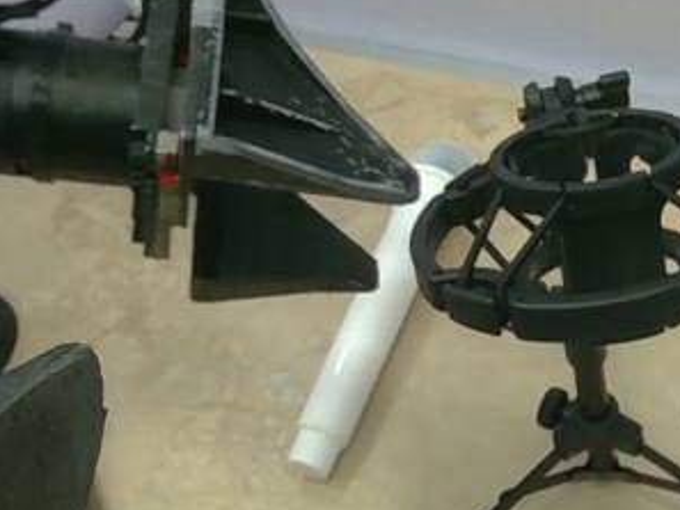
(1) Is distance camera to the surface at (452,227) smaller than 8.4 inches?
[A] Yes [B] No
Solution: B
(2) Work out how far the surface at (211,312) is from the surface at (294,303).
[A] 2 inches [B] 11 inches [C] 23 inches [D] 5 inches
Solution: A
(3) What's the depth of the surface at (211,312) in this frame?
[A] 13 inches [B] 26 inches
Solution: B
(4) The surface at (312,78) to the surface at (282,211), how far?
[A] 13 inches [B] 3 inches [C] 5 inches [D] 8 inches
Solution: B
